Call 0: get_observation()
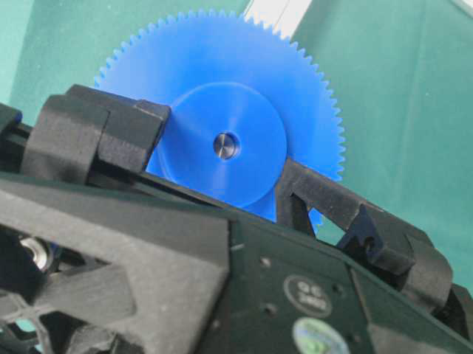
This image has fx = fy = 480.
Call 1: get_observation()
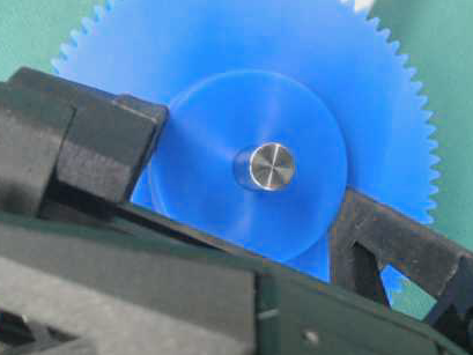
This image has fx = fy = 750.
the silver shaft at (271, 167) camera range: 0.172 m
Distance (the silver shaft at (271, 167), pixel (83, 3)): 0.109 m
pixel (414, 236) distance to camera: 0.161 m
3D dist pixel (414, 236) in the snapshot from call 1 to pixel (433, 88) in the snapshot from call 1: 0.121 m
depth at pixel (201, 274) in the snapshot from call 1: 0.101 m
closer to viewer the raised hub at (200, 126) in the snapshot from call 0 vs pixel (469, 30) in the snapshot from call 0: the raised hub at (200, 126) in the snapshot from call 0
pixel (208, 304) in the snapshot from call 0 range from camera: 0.087 m
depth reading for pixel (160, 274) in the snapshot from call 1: 0.098 m
